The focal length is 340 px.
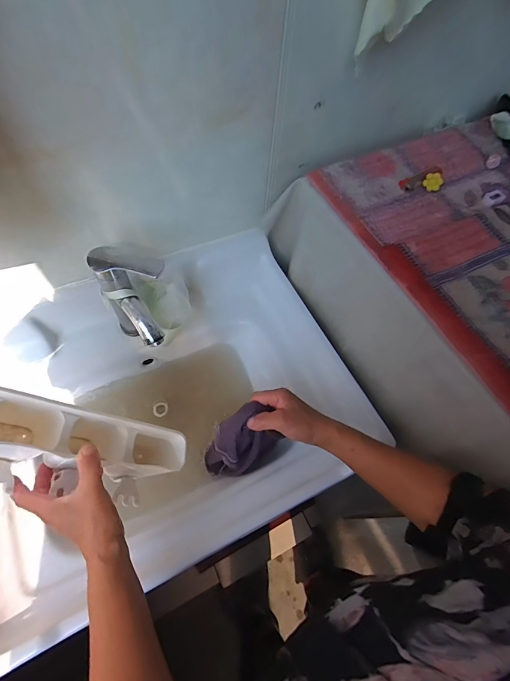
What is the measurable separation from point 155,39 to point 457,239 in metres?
0.460

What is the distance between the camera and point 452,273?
1.513ft

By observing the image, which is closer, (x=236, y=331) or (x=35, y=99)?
(x=35, y=99)

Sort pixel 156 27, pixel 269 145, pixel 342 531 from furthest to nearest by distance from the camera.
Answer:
pixel 342 531, pixel 269 145, pixel 156 27

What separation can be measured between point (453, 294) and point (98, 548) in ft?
1.664

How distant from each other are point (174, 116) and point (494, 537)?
0.587 m

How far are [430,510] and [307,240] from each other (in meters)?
0.443

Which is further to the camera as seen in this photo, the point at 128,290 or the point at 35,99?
the point at 128,290

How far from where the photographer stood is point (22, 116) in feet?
1.252

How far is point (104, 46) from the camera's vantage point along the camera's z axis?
0.368 m

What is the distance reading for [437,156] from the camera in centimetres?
61.1

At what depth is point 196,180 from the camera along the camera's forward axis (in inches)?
21.38

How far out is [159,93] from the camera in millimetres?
422

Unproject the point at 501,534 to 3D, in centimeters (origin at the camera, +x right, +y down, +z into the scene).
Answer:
(22.0, 17.3, 30.7)

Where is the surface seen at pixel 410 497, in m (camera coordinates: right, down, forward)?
(0.172, 0.174, 0.382)

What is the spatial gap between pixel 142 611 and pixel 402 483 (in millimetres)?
303

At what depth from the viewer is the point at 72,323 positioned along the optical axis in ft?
2.012

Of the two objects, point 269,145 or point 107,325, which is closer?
point 269,145

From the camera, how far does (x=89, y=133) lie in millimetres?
424

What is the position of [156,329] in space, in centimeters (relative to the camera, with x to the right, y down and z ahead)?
(-14.7, -1.6, 51.0)

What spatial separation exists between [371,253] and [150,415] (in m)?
0.461

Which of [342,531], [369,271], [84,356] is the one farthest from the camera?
[342,531]

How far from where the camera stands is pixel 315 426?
0.443 metres
